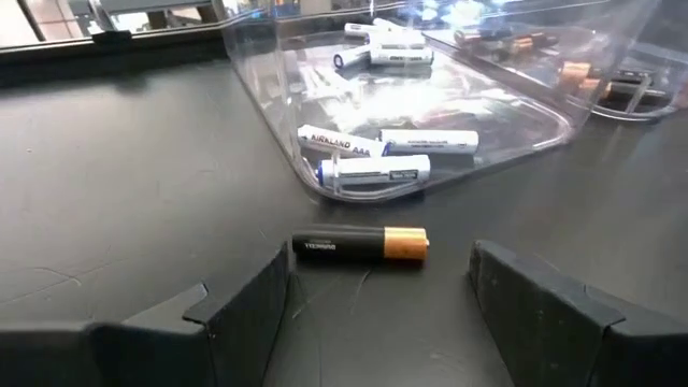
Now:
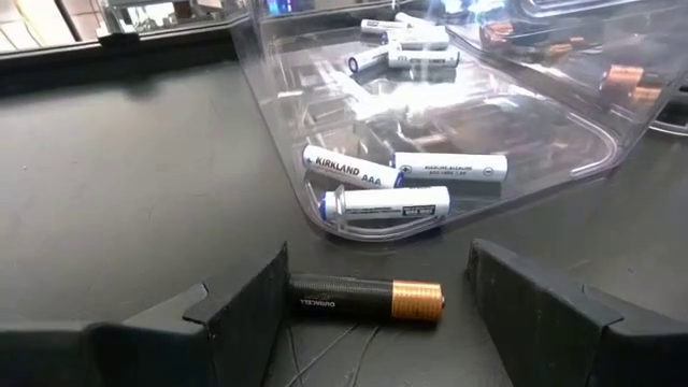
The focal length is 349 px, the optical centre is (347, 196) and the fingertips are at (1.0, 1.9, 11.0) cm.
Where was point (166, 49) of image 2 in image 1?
[154, 48]
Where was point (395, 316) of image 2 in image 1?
[387, 256]
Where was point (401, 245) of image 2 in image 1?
[389, 206]
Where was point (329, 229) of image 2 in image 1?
[326, 193]
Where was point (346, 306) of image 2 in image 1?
[345, 250]
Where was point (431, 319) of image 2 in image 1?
[418, 257]
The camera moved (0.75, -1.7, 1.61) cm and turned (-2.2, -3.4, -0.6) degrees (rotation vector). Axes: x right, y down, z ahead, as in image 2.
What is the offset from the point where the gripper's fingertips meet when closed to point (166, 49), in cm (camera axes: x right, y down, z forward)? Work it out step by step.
Match in image 1: (154, 48)
Lens distortion: small
With the camera's turn undone = (154, 48) rotated by (2.2, 3.4, 0.6) degrees = (179, 35)
Shift in y = 35 - 49 = -14 px
Pixels from centre = 35 - 196 = -161 px
Depth = (focal length * move down - pixels from centre * move ahead) / shift = (349 * (-1.7) - (-161) * 1.61) / (-14) = (-593.3 - (-259.21)) / (-14) = -334.09 / (-14) = 23.9 cm
Right of the camera ≈ -12.5 cm
Down from the camera ≈ -10.2 cm
From the fingertips = (right, down, depth) - fingertips = (-12.5, -10.2, 23.9) - (1.0, 1.9, 11.0) = (-13.5, -12.1, 12.9) cm
Would closing now pinch that exact spot? no
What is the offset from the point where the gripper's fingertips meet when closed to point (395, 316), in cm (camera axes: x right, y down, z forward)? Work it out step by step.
Match in image 1: (387, 256)
Lens distortion: small
With the camera's turn undone = (387, 256) rotated by (2.2, 3.4, 0.6) degrees = (407, 243)
Shift in y = 243 - 316 = -73 px
Pixels from centre = 243 - 196 = 47 px
Depth = (focal length * move down - pixels from centre * move ahead) / shift = (349 * (-1.7) - 47 * 1.61) / (-73) = (-593.3 - 75.67) / (-73) = -668.97 / (-73) = 9.2 cm
Right of the camera = (x - centre x) * depth / focal length = (395 - 347) * 9.2 / 349 = 1.3 cm
Down from the camera = (y - centre y) * depth / focal length = (316 - 196) * 9.2 / 349 = 3.2 cm
From the fingertips = (right, down, depth) - fingertips = (1.3, 3.2, 9.2) - (1.0, 1.9, 11.0) = (0.3, 1.3, -1.8) cm
Would closing now pinch that exact spot? yes
